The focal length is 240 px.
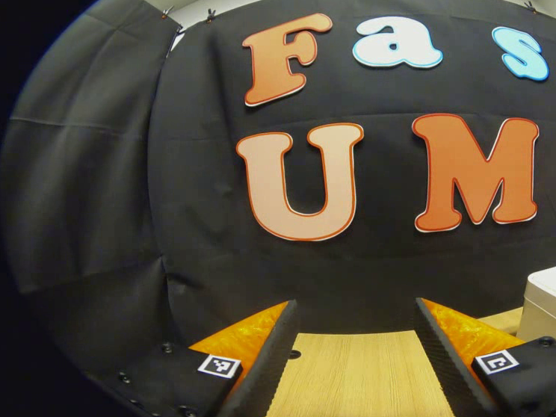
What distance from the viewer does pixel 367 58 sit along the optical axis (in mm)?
480

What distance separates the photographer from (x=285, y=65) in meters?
0.585

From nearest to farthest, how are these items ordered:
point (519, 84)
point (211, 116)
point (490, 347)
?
point (490, 347)
point (519, 84)
point (211, 116)

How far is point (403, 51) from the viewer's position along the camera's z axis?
43.3cm

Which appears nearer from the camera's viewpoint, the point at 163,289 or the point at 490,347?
the point at 490,347

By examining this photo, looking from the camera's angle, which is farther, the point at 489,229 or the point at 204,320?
the point at 204,320

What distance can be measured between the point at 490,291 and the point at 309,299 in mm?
543

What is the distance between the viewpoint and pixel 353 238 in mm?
579

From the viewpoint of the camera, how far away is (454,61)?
382mm

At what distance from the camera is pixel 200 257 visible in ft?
2.417

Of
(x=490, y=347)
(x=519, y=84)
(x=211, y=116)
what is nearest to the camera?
(x=490, y=347)

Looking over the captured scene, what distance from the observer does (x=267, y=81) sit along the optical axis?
61.4 centimetres

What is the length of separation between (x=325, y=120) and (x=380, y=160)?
0.594 ft

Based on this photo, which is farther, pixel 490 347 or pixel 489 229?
pixel 489 229

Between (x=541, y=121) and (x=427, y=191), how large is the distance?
44.7 centimetres

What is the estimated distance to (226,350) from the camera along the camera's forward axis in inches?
3.75

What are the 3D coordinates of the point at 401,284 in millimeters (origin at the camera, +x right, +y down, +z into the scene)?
(311, 235, 539)

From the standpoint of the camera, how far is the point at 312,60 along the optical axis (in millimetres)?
550

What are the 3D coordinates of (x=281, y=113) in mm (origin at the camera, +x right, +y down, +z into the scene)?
(-5, -289, 610)

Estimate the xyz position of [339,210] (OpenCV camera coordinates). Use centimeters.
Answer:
(15.3, 0.6, 58.1)

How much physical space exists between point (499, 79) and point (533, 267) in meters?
0.641

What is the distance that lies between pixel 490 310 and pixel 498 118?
647 millimetres

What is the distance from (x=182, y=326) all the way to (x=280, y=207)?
1.977ft
